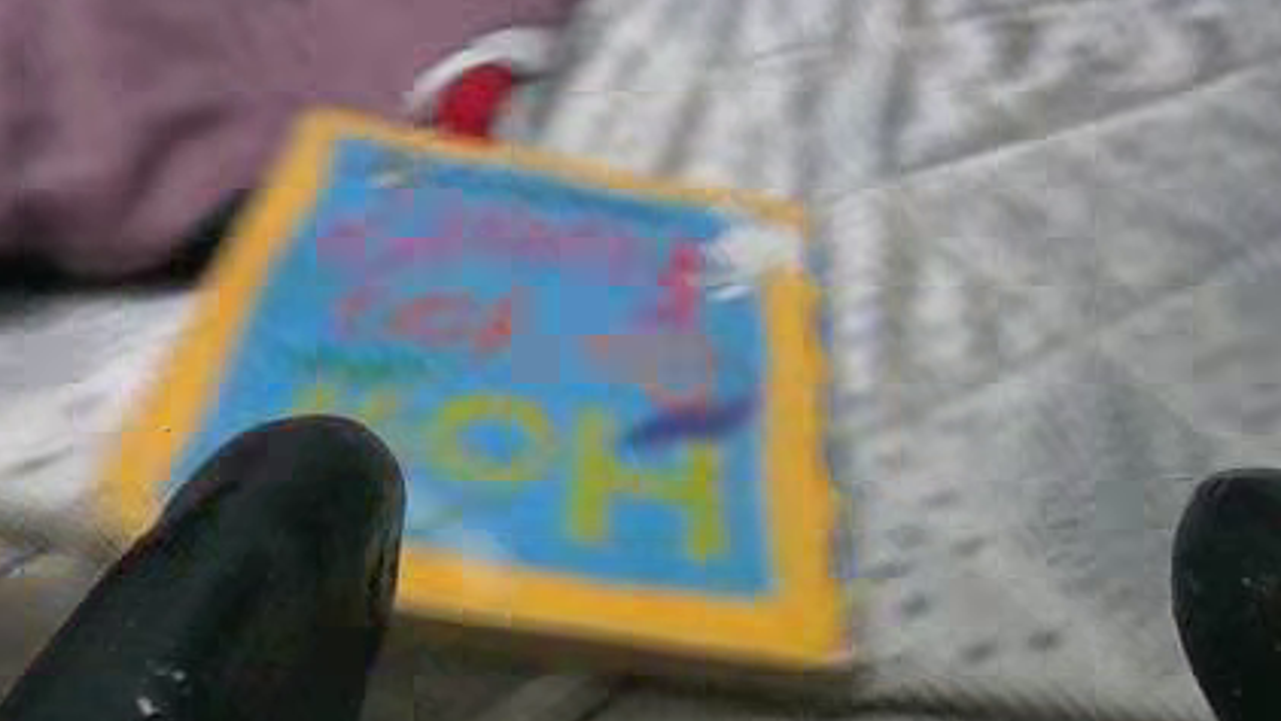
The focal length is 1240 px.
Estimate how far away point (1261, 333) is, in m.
0.396
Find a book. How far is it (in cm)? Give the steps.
Pixel: (579, 342)
Edge pixels: (190, 330), (825, 460)
Apparent span = √((825 − 190)² + (460 − 330)²) = 648 px
Real span ≈ 16.0 cm
Distance from the camera = focal length × real span ÷ apparent span = 1240 × 16.0 ÷ 648 = 30.6 cm
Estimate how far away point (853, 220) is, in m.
0.419
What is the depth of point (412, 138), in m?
0.388
